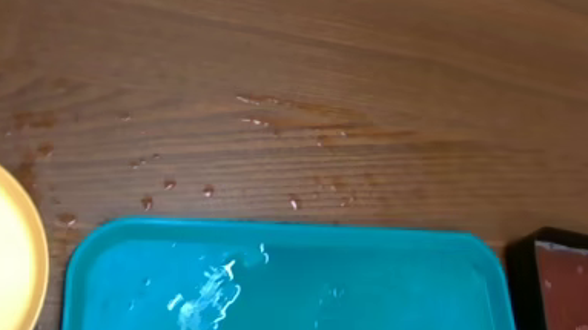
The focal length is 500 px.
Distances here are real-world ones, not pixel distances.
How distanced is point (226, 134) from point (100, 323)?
19.3 cm

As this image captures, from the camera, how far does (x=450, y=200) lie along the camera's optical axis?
0.537 metres

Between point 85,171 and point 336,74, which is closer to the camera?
point 85,171

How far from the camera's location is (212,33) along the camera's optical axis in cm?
48.9

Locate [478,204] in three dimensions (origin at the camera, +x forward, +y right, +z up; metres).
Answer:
(0.551, 0.201, -0.044)

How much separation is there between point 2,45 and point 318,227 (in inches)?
11.95

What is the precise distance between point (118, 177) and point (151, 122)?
58mm

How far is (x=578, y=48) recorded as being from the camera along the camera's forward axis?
29.45 inches

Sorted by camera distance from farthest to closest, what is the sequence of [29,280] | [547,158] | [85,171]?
[547,158]
[85,171]
[29,280]

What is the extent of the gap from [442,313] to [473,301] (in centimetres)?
4.2

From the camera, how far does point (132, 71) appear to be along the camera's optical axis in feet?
1.437

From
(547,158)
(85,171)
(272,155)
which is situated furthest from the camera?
(547,158)

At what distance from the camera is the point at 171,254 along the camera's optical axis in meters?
0.388

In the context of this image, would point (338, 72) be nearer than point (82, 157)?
No

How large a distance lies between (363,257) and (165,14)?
29.4cm

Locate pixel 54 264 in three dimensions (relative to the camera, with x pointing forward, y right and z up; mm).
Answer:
(353, -175, -73)

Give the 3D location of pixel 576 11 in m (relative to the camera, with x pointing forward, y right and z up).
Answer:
(0.783, 0.430, 0.233)

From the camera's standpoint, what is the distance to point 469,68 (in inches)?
24.76

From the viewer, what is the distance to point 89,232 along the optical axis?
14.68 inches

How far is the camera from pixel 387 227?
475 mm

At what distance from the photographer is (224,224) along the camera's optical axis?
0.404 meters

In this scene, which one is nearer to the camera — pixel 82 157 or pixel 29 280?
pixel 29 280

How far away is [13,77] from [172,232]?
178 mm
